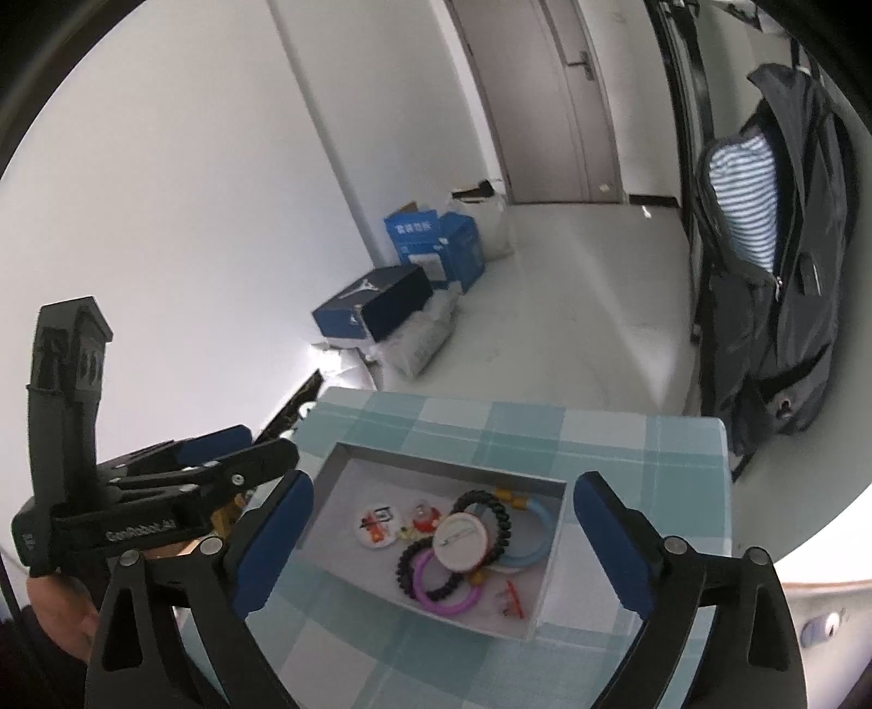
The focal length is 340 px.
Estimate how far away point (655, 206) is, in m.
1.654
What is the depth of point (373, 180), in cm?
123.2
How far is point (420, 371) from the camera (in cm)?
108.4
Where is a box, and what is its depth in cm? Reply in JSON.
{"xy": [374, 306], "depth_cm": 98.6}
